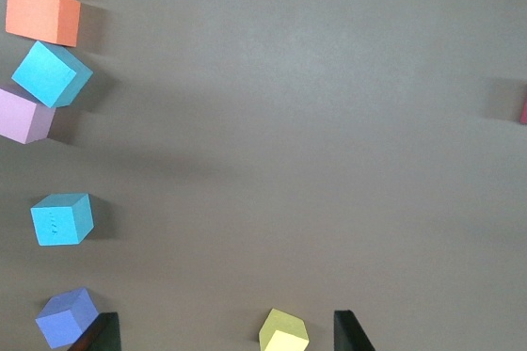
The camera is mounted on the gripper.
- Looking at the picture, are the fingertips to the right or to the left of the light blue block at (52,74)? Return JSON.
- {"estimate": "right"}
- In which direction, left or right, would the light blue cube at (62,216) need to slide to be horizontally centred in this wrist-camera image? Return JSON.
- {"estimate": "right"}
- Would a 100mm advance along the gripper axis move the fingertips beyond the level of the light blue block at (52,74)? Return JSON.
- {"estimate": false}
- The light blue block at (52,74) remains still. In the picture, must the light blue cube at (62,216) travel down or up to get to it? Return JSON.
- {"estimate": "up"}
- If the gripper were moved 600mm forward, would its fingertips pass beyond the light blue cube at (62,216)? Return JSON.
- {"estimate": true}
